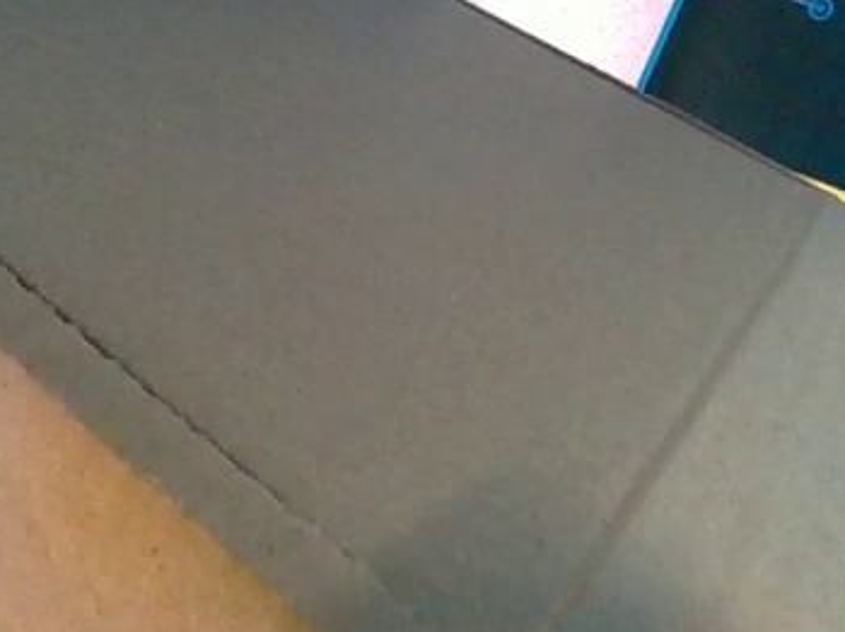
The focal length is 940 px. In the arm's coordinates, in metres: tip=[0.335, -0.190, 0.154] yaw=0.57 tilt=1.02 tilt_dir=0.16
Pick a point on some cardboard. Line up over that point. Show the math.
Cardboard: pixel (537, 384)
Spot straight below the gripper: (268, 455)
Error right in the picture ≈ 0.039 m
Error up in the picture ≈ -0.026 m (measured in the arm's xy plane; from this camera angle, the point appears above the landing spot)
Picture right, in the arm's axes = (cos(yaw), sin(yaw)) = (cos(0.57), sin(0.57)) = (0.842, 0.540)
Picture up, in the arm's axes = (-sin(yaw), cos(yaw)) = (-0.540, 0.842)
Move = error right * picture right + error up * picture up = 0.039 * (0.842, 0.540) + (-0.026) * (-0.540, 0.842) = (0.047, -0.001) m
Target = tip + move = (0.335, -0.190) + (0.047, -0.001) = (0.382, -0.191) m
Length of the move = sqrt(0.047^2 + (-0.001)^2) = 0.047 m
Lined up to begin with (within 0.02 m)? 0.047 >= 0.02, so no
